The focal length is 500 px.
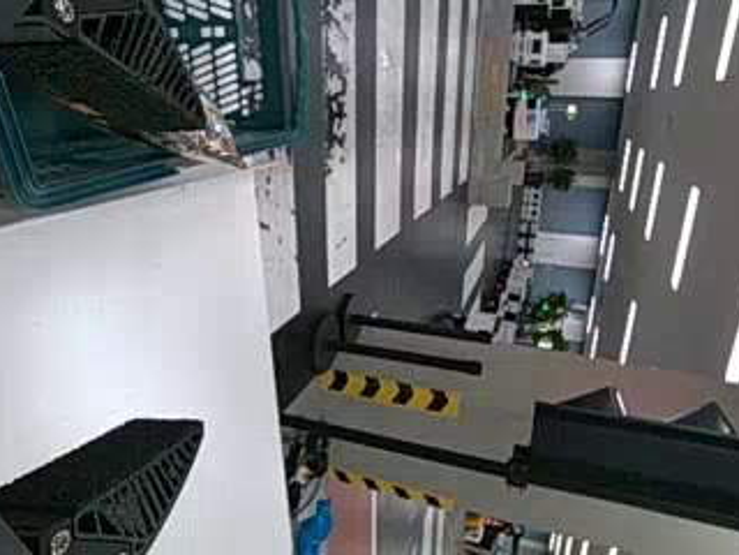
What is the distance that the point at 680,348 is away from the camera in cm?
538.5

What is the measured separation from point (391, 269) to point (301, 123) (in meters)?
3.421

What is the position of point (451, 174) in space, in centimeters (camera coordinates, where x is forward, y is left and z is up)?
(549.5, -90.7, 113.7)

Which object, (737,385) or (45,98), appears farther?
(737,385)

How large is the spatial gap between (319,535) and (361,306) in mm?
1403

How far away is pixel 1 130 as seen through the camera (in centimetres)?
23.3

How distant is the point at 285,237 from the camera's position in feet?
7.549

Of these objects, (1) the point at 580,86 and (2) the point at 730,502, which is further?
(1) the point at 580,86

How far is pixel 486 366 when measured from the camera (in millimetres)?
3007

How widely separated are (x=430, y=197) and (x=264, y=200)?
9.388 feet

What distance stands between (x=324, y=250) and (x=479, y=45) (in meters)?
4.595

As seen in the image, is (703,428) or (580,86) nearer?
(703,428)

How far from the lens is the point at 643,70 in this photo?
10690mm

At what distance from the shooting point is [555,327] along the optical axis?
36.622 ft

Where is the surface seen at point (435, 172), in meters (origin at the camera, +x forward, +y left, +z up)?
(4.804, -0.636, 1.015)

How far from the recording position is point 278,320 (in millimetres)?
2340

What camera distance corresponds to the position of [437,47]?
14.066 feet

